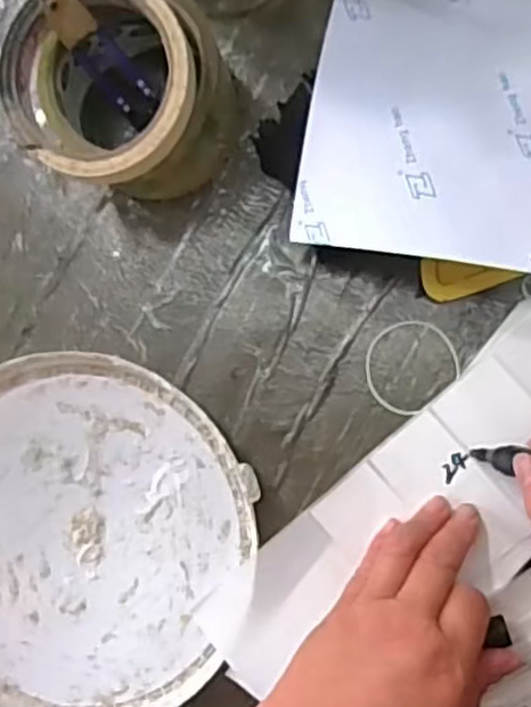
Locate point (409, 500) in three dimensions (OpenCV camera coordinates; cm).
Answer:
(7.7, 7.9, 39.5)

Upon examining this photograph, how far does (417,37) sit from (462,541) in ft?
0.81

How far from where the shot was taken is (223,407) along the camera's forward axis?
1.404 feet

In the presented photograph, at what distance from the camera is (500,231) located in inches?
13.66

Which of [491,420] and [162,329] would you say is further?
[162,329]

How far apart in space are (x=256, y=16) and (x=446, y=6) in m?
0.11

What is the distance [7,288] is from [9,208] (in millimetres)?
47

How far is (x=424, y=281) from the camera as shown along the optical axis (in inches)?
16.11

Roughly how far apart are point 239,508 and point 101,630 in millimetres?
111

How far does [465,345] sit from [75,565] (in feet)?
0.84

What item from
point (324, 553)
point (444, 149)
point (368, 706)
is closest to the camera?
point (368, 706)

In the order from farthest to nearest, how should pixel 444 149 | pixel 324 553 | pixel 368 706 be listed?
pixel 324 553 > pixel 444 149 > pixel 368 706

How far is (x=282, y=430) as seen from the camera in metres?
0.42

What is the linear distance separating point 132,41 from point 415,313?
210mm

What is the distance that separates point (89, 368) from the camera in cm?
43.2

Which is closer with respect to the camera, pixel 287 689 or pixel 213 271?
pixel 287 689

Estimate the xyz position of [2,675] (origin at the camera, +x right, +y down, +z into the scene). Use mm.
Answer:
(-156, 192, 425)

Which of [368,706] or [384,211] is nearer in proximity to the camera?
[368,706]

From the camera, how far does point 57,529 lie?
0.43 metres

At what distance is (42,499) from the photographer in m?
0.43

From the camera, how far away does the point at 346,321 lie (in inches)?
16.66

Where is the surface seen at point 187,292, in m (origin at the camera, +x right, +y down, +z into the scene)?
(-0.045, -0.033, 0.433)

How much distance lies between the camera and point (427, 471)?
0.39 m
